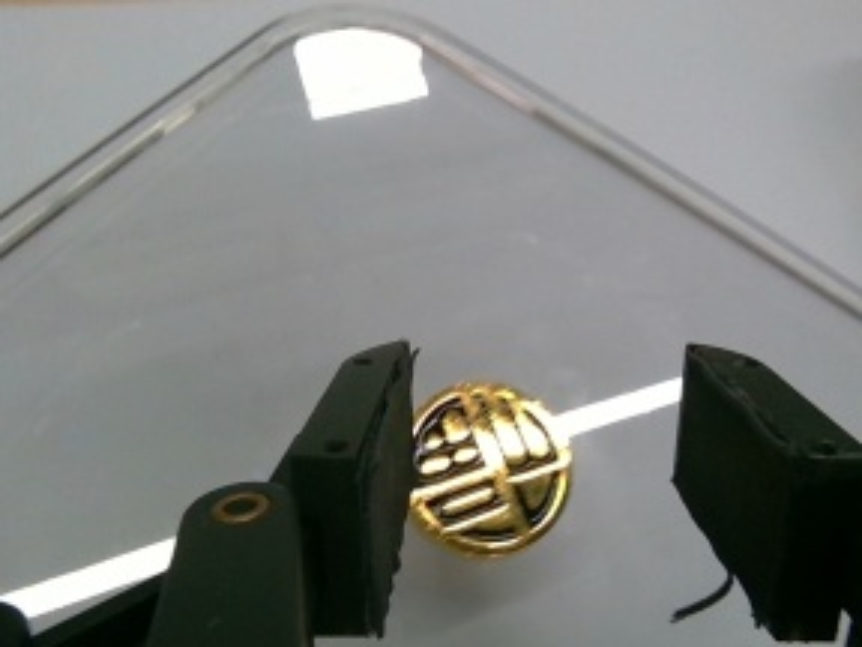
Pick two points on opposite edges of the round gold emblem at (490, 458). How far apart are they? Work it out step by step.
Physical span ≈ 3.3 cm
Edges: (487, 556), (494, 385)
Span in the image = √((494 − 487)² + (556 − 385)²) = 171 px
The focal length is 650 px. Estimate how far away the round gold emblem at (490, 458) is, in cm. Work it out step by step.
Depth = focal length × physical span ÷ span in the image = 650 × 3.3 ÷ 171 = 12.5 cm
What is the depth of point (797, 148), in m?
0.233
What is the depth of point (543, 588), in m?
0.149
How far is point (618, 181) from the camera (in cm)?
20.8
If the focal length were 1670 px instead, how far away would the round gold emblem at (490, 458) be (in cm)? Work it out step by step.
Depth = focal length × physical span ÷ span in the image = 1670 × 3.3 ÷ 171 = 32.2 cm
